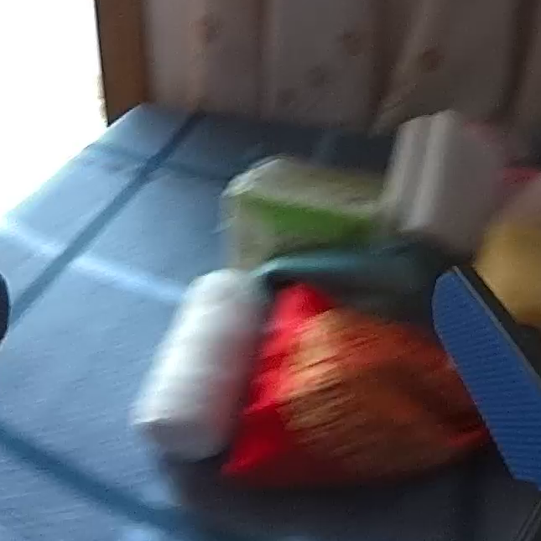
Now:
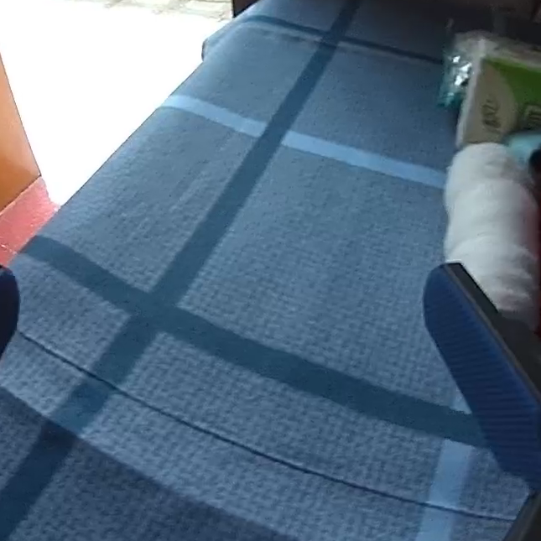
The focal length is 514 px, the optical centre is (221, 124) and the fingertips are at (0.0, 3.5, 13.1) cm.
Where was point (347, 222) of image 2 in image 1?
[103, 335]
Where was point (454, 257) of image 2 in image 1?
[152, 374]
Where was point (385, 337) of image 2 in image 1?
[103, 432]
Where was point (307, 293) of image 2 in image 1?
[50, 391]
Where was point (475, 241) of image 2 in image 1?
[169, 360]
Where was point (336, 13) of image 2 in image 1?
[166, 139]
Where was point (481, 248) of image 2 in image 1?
[170, 367]
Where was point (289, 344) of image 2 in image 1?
[25, 428]
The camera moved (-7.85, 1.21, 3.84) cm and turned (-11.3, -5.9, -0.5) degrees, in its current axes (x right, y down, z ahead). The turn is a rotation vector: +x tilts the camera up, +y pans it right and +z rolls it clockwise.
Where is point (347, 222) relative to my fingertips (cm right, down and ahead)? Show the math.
In image 1: (103, 335)
Lens distortion: too large to triangulate
Depth by eye ≈ 18.9 cm
Right of the camera ≈ 4.8 cm
Down from the camera ≈ 3.7 cm
Offset = (right, down, depth) − fingertips = (4.8, 3.7, 18.9) − (0.0, 3.5, 13.1) = (4.8, 0.2, 5.8) cm
Between the fingers? no
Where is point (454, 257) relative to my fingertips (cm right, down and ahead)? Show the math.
In image 1: (152, 374)
Lens distortion: too large to triangulate
Depth by eye ≈ 14.6 cm
Right of the camera ≈ 7.3 cm
Down from the camera ≈ 4.2 cm
Offset = (right, down, depth) − fingertips = (7.3, 4.2, 14.6) − (0.0, 3.5, 13.1) = (7.3, 0.7, 1.5) cm
Between the fingers? no
